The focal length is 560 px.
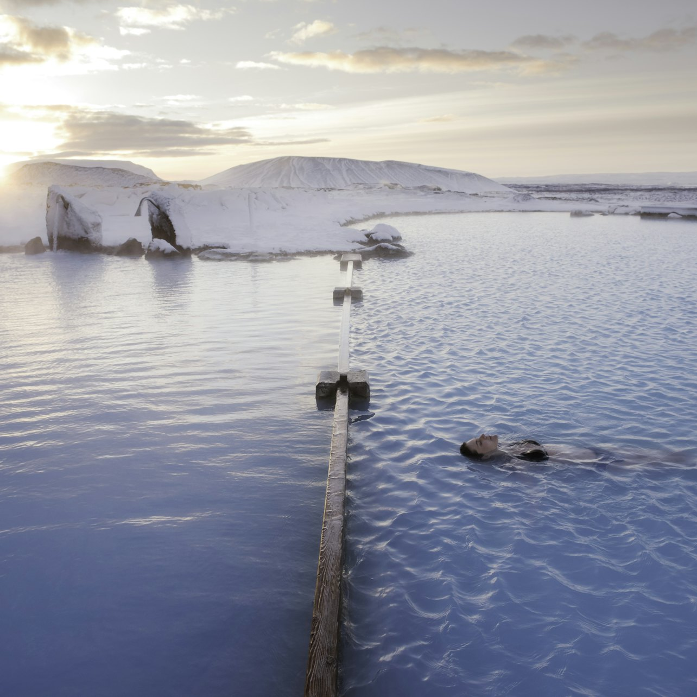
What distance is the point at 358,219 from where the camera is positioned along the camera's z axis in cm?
3186

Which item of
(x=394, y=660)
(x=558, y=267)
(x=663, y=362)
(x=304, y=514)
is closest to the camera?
(x=394, y=660)

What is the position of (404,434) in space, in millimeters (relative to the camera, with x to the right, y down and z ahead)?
(530, 820, 5375)

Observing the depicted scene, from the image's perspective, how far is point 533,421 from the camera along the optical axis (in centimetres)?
557

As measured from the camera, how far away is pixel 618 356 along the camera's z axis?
295 inches

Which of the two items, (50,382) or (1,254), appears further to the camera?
(1,254)

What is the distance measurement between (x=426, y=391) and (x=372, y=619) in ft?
11.2

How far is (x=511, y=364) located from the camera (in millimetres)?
7184

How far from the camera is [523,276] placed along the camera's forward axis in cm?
1372

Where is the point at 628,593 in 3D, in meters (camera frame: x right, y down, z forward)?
(1.66, 1.45, 3.35)

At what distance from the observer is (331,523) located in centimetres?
354

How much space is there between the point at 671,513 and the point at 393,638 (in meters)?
2.37

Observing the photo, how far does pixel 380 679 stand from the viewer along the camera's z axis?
2.81m

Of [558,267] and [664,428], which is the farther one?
[558,267]

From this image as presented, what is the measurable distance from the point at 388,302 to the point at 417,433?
6033mm

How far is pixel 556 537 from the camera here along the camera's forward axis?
3.86m

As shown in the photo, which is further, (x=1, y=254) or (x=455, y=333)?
(x=1, y=254)

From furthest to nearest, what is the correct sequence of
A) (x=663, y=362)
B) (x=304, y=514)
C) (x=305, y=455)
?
(x=663, y=362) → (x=305, y=455) → (x=304, y=514)

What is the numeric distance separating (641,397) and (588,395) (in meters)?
0.58

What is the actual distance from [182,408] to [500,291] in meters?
7.96

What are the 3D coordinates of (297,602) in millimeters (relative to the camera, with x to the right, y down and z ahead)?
(-295, 1473, 3275)

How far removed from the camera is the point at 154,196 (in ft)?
60.2

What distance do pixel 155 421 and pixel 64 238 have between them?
16545 millimetres
